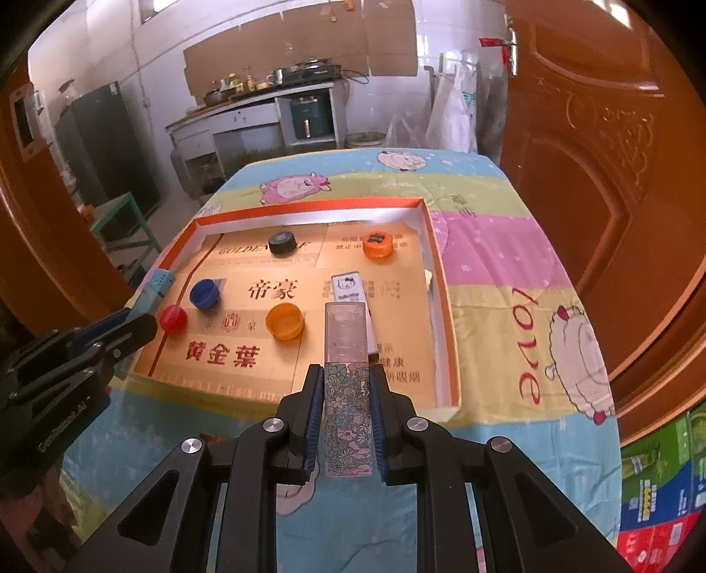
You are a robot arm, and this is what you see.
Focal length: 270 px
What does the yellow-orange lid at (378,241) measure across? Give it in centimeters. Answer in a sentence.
The width across the yellow-orange lid at (378,241) works out to 2.9 centimeters.
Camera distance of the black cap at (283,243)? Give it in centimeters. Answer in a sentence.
The black cap at (283,243) has a depth from the camera of 27.7 centimeters.
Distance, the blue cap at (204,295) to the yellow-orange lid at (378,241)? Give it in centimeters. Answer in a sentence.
The distance separating the blue cap at (204,295) and the yellow-orange lid at (378,241) is roughly 17.8 centimeters.
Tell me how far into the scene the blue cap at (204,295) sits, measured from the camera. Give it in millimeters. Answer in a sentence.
The range from the camera to the blue cap at (204,295) is 239 millimeters.
